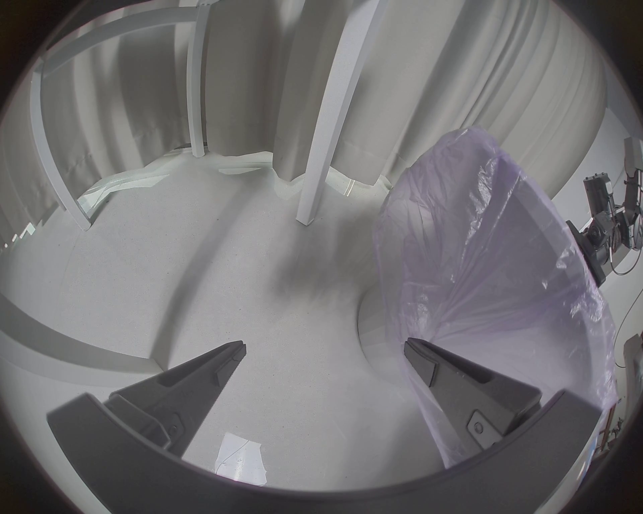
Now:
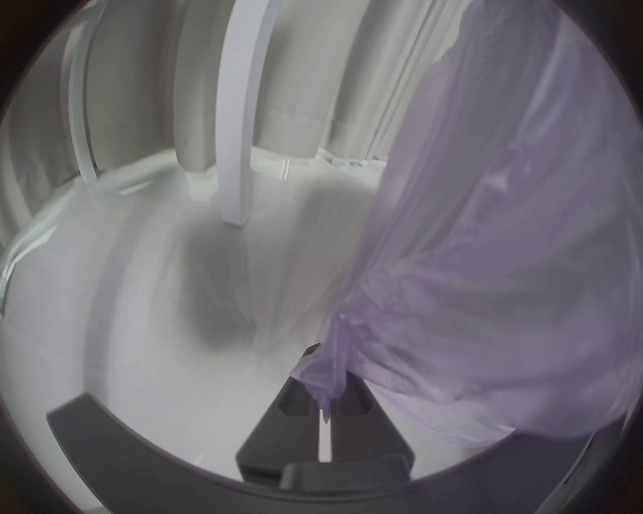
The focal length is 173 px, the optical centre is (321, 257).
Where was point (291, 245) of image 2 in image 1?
[334, 247]
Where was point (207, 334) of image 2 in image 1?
[270, 279]
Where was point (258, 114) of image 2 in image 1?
[337, 142]
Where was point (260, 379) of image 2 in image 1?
[289, 311]
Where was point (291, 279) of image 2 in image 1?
[327, 267]
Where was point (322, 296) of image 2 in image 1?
[341, 283]
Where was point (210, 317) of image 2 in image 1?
[274, 271]
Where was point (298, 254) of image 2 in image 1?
[337, 254]
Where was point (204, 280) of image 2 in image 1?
[277, 251]
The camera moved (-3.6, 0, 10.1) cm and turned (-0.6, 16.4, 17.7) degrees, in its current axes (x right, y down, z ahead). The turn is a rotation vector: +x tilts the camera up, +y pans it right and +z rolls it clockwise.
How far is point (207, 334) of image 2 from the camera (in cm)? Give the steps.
Same point in image 1: (270, 279)
Lens distortion: too large to triangulate
Estimated depth ≈ 11.6 cm
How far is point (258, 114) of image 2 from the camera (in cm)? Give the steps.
Same point in image 1: (337, 142)
Lens distortion: too large to triangulate
Estimated depth ≈ 25.1 cm
